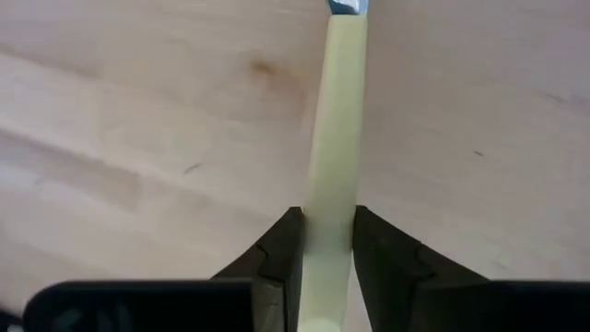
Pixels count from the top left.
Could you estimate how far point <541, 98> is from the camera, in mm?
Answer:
Its depth is about 112 millimetres.
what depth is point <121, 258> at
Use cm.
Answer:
Around 19.8 centimetres.
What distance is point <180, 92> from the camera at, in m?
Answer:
It's 0.135 metres away.
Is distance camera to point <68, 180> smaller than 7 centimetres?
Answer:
No.
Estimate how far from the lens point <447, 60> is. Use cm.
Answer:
Close to 11.1 centimetres.
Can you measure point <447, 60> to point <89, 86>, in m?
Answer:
0.158 metres or so.
